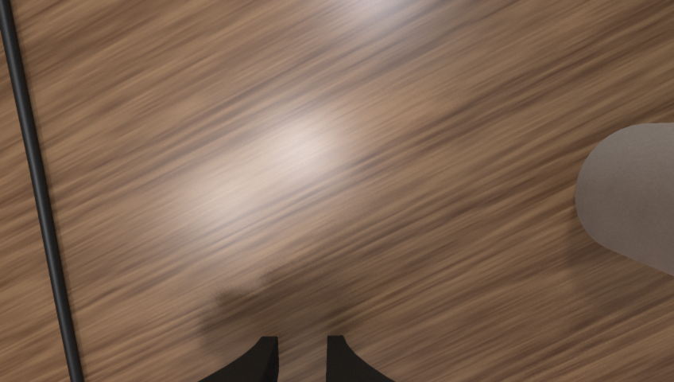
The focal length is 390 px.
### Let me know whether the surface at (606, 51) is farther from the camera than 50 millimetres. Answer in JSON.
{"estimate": true}

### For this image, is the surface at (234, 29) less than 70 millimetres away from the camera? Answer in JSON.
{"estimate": false}

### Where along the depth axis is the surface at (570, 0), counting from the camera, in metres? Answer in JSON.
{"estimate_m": 0.109}

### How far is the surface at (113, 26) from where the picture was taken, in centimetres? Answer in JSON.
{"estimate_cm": 10.8}

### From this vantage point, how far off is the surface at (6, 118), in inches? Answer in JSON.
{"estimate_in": 4.4}

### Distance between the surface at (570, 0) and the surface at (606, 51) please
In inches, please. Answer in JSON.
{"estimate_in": 0.7}

